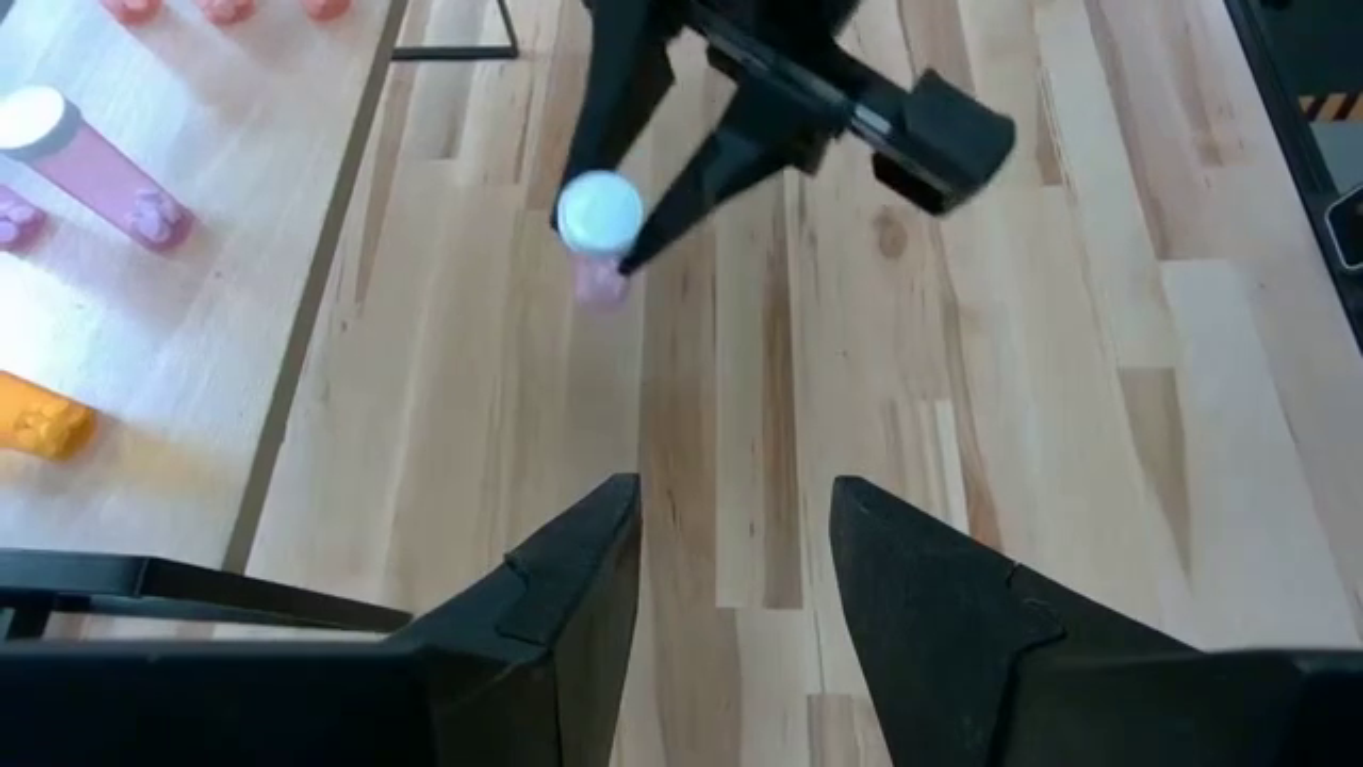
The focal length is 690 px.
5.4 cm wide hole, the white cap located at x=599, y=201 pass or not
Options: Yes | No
Yes
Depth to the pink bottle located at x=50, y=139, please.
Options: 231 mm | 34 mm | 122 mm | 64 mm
231 mm
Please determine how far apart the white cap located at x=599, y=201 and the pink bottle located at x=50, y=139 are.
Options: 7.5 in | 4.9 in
7.5 in
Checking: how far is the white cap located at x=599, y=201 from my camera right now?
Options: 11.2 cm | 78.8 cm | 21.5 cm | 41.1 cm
21.5 cm
